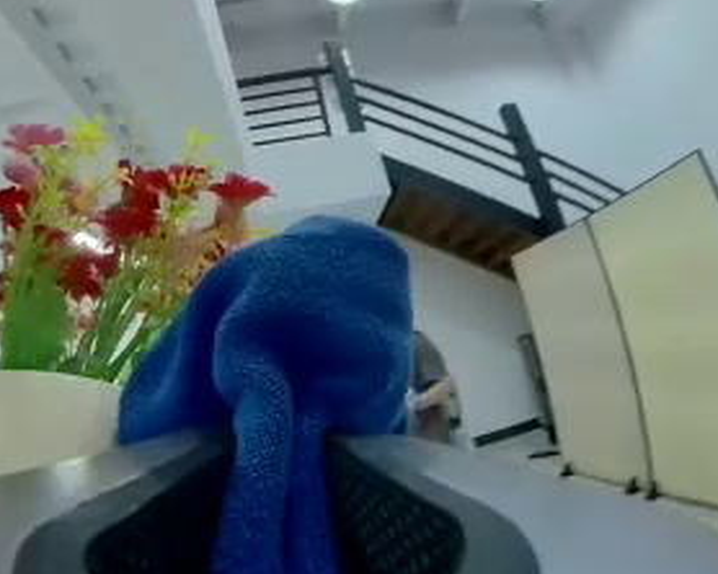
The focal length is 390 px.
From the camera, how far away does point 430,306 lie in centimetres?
484.1

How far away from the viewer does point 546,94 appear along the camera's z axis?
5299 millimetres

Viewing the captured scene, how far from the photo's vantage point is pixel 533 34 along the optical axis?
5569mm

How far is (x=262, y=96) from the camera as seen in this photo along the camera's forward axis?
3.610 m

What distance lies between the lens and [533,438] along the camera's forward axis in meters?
4.625

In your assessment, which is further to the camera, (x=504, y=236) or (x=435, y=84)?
(x=435, y=84)

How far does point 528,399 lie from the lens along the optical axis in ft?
15.593

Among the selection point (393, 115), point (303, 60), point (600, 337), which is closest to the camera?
point (600, 337)

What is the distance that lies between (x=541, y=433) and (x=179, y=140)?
4.977 metres

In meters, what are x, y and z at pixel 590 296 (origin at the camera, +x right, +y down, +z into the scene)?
(1.646, 0.091, 2.678)

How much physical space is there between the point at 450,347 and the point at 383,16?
4.935 metres

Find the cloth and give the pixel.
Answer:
[269, 440]

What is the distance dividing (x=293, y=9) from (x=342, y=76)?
7.583ft

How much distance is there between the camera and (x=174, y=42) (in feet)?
3.971

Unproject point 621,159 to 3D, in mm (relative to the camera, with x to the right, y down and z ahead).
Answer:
(3907, -1740, 5178)

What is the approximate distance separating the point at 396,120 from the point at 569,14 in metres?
4.162

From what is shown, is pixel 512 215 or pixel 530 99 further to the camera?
pixel 530 99

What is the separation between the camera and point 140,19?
1.048 m
